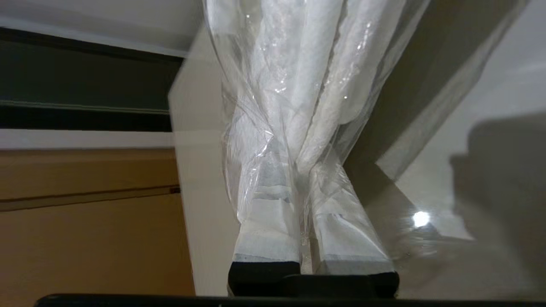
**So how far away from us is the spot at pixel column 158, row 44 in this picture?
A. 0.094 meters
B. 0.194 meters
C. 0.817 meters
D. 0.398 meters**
D

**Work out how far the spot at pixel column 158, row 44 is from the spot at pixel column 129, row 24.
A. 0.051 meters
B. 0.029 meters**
A

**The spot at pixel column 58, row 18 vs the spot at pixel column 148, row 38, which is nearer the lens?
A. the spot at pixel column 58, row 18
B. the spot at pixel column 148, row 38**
A

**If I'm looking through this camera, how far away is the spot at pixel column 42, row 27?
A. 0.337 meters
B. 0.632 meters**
A

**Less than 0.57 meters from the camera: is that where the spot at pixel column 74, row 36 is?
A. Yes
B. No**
A

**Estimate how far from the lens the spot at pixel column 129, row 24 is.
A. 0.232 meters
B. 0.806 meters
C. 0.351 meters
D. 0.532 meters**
C

